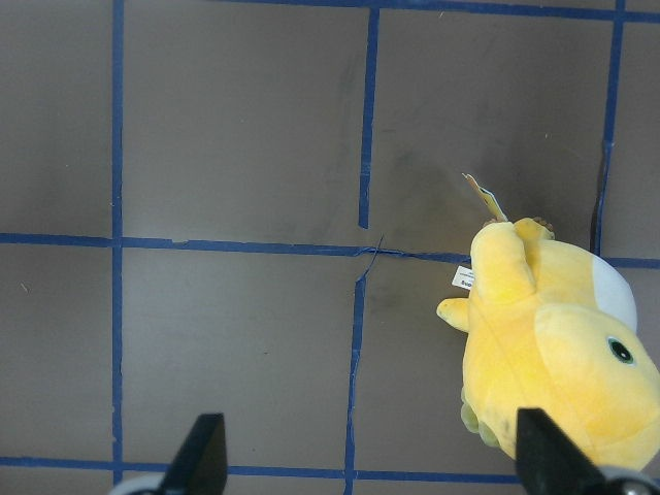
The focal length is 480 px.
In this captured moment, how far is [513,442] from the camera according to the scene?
297 mm

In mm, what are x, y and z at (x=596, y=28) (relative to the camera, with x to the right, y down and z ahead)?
(251, -209, 451)

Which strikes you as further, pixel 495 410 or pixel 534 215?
pixel 534 215

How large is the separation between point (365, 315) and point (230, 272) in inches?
5.55

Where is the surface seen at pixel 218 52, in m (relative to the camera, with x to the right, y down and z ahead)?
(-0.107, -0.186, 0.452)

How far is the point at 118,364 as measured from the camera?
1.592 ft

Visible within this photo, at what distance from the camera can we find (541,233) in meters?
0.393

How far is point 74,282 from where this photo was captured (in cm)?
47.6

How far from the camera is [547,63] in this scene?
1.490ft

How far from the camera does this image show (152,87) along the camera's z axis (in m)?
0.455

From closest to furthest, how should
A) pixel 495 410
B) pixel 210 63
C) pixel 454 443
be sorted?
pixel 495 410 < pixel 210 63 < pixel 454 443

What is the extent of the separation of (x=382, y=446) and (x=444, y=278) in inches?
7.30

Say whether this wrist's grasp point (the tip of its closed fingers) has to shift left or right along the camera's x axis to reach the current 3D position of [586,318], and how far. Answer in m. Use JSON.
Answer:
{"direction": "right", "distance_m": 0.147}

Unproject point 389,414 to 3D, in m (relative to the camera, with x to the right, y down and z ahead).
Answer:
(0.059, 0.169, 0.491)

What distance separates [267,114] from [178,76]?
9.1 centimetres

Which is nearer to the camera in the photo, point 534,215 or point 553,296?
point 553,296

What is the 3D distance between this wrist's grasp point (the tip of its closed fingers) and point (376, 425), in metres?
0.356

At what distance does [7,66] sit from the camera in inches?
17.80

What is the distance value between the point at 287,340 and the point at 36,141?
311 millimetres

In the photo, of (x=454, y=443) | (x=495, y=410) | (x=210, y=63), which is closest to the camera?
(x=495, y=410)

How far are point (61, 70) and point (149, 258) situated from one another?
195 mm

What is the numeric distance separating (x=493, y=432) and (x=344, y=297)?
0.193m

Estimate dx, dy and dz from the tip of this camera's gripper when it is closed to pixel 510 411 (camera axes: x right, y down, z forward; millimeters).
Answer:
(101, 45, 141)

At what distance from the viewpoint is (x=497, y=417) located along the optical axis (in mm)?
308

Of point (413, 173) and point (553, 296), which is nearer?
point (553, 296)

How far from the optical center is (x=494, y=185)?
0.466m

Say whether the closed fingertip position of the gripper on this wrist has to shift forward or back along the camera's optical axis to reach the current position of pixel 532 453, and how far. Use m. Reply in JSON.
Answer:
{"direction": "back", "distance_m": 0.027}
